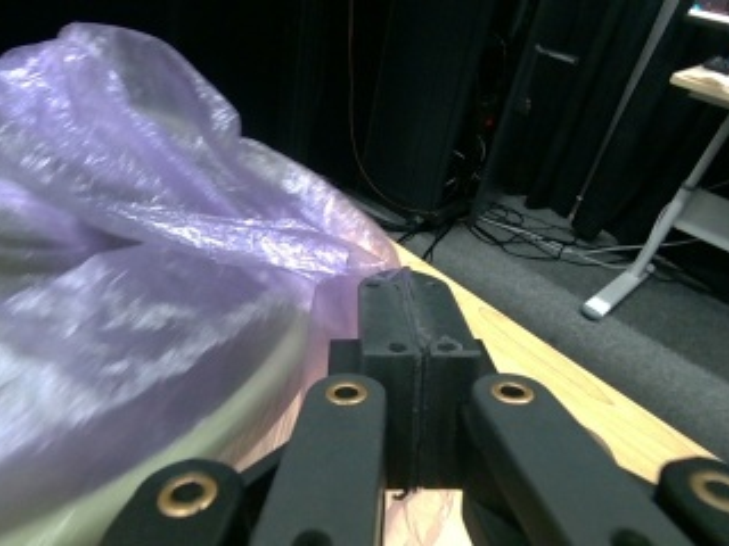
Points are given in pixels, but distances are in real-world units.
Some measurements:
Prompt: how far is it the spot at <561, 64> to the spot at <349, 92>
Response: I'd say 2 ft.

Prompt: how far is it the spot at <436, 203> to the spot at <709, 171>
Response: I'd say 3 ft.

Prompt: how far is it the spot at <632, 169> to the spot at <454, 472>
Response: I'd say 7 ft.

